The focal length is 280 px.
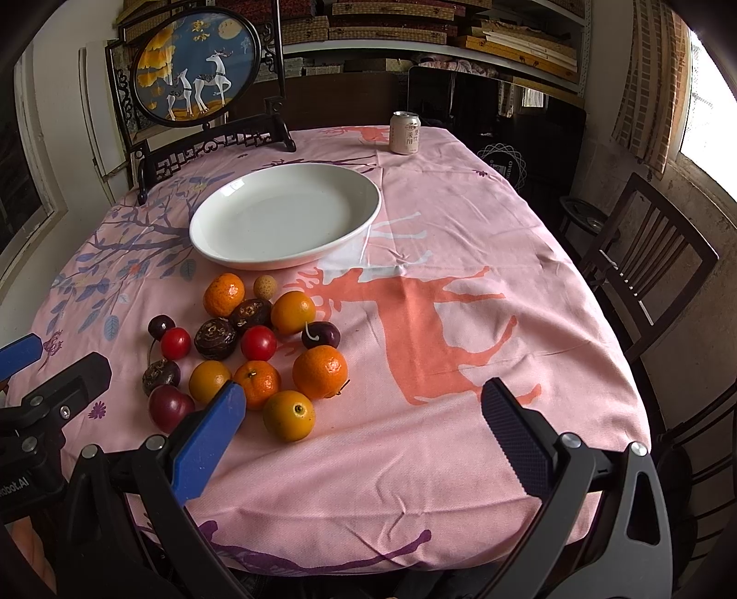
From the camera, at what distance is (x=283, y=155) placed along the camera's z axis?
1.786 feet

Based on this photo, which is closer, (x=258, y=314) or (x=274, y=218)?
(x=258, y=314)

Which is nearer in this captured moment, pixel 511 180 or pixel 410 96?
pixel 410 96

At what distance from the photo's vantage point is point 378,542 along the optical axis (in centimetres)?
13.2

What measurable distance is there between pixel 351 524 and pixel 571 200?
1.562 meters

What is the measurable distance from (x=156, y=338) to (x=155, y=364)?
1.39 inches

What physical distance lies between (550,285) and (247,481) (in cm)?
34.9

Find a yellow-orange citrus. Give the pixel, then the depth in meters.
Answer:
[289,415], 0.168 meters

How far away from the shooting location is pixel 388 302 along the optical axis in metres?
0.270

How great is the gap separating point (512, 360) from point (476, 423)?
0.238 ft

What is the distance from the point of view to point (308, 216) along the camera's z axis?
1.192 ft

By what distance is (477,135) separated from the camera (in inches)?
84.99

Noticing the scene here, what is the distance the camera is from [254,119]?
534mm

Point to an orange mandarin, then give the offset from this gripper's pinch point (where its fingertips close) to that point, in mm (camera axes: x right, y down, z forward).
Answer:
(319, 371), offset (-32, 12, 61)

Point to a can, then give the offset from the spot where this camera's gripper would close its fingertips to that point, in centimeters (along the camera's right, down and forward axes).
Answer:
(404, 132), offset (8.1, -38.3, 37.7)

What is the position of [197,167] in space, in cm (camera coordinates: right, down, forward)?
(-40.5, -32.4, 54.5)

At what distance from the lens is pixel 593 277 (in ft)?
2.207

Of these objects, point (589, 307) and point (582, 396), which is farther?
point (589, 307)

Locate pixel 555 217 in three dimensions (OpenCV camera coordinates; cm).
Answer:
(102.6, -44.8, 122.5)

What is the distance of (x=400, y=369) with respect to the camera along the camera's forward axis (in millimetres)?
226
